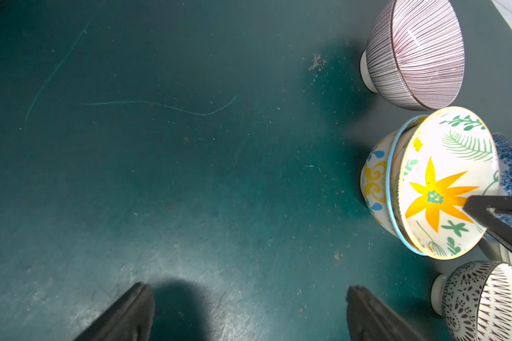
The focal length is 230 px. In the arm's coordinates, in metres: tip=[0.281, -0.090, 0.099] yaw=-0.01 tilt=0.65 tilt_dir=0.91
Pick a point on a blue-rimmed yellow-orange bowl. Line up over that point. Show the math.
Blue-rimmed yellow-orange bowl: pixel (374, 178)
Spot straight below the gripper: (202, 243)
Gap right in the picture ≈ 0.142 m
Gap up in the picture ≈ 0.045 m
Picture right, in the arm's axes = (cos(yaw), sin(yaw)) = (cos(-0.01), sin(-0.01)) = (1.000, -0.010)
Picture up, in the arm's axes = (-sin(yaw), cos(yaw)) = (0.010, 1.000)
Move = gap right * picture right + gap up * picture up = 0.142 * (1.000, -0.010) + 0.045 * (0.010, 1.000) = (0.142, 0.044) m
Goal = tip + move = (0.281, -0.090) + (0.142, 0.044) = (0.423, -0.046) m
Length of the move = sqrt(0.142^2 + 0.044^2) = 0.149 m
Lined up already (within 0.02 m)? 0.149 >= 0.02, so no
